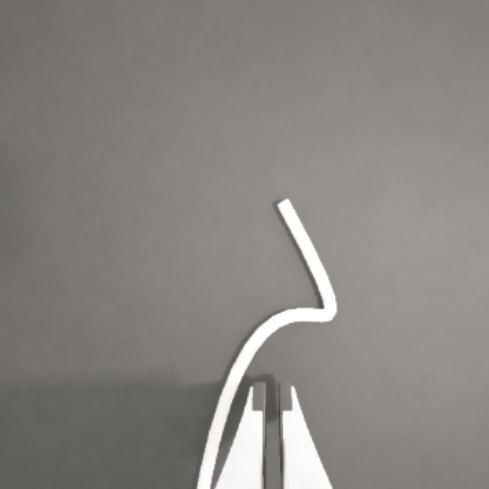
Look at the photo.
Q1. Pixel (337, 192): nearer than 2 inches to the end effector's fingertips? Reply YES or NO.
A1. NO

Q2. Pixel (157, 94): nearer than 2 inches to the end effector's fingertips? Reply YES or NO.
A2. NO

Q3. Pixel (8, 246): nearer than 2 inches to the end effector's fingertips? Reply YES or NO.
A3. NO

